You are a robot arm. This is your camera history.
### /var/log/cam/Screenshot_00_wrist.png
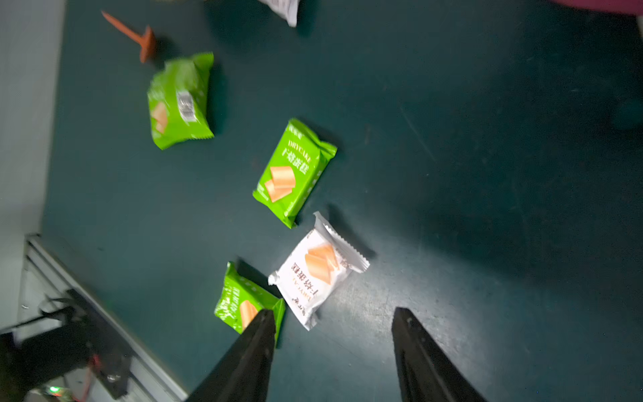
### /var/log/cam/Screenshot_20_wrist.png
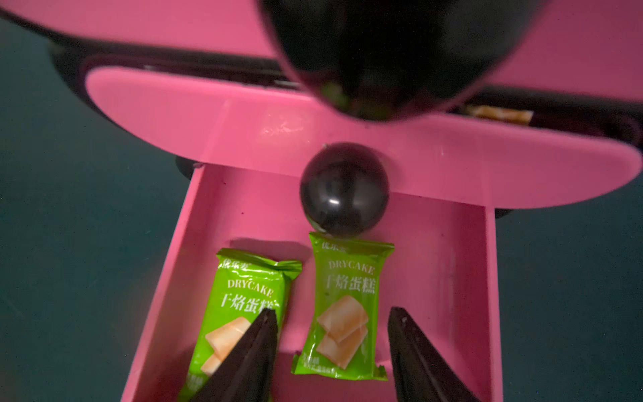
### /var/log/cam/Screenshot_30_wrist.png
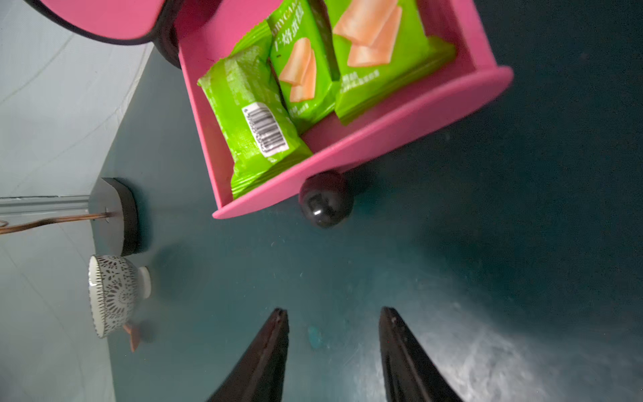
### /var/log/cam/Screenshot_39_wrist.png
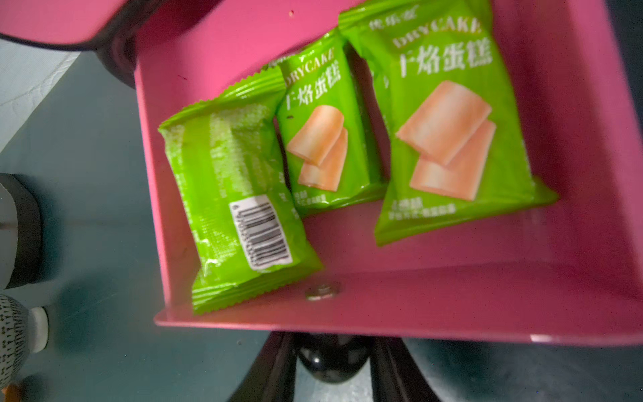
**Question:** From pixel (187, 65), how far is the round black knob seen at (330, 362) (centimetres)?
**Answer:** Around 16.2 cm.

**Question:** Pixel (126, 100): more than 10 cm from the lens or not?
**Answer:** Yes.

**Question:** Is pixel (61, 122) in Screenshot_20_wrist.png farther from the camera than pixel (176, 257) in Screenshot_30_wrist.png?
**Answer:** No.

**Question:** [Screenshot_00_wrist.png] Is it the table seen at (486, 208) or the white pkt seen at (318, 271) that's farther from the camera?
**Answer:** The white pkt.

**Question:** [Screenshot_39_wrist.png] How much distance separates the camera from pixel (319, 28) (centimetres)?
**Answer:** Around 10.6 cm.

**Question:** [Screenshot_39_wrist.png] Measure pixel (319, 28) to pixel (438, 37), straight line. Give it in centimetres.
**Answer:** Around 6.1 cm.

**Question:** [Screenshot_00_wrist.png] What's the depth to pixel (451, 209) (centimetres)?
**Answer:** Around 15.6 cm.

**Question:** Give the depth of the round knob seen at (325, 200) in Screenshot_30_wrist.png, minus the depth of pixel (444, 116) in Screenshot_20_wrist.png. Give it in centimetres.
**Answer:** 5.3 cm.

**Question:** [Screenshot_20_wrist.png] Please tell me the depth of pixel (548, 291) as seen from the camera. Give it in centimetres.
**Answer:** Around 16.5 cm.

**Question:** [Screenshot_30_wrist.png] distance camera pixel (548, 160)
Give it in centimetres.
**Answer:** Around 9.3 cm.

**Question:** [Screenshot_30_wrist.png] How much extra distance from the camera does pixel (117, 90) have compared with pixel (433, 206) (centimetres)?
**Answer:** Around 28.5 cm.

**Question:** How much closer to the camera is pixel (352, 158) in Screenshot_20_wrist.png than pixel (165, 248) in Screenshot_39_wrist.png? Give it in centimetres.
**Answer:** 3.8 cm.

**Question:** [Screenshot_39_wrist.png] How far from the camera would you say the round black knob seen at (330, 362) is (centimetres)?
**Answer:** Around 7.6 cm.

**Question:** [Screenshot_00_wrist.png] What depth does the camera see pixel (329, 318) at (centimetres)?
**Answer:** Around 19.1 cm.

